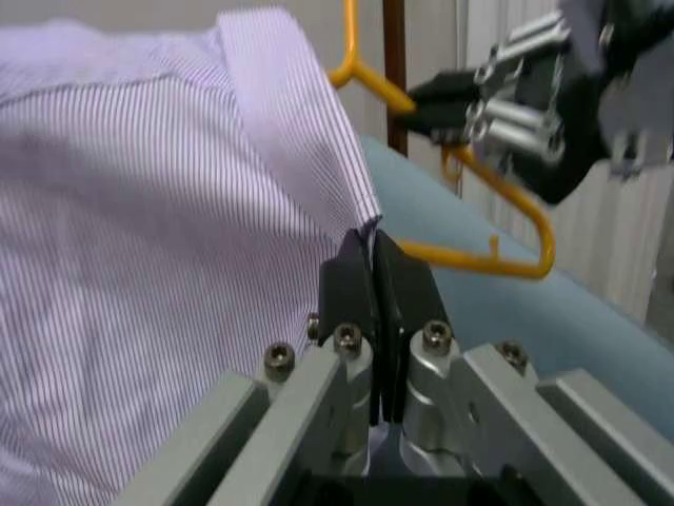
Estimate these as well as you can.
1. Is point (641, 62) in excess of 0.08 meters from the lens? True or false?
True.
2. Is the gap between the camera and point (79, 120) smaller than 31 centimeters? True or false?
True.
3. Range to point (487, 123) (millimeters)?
206 millimeters.
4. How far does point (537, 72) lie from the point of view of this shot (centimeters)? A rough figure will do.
20 centimeters.
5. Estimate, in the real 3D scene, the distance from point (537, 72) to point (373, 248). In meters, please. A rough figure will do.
0.14 meters.
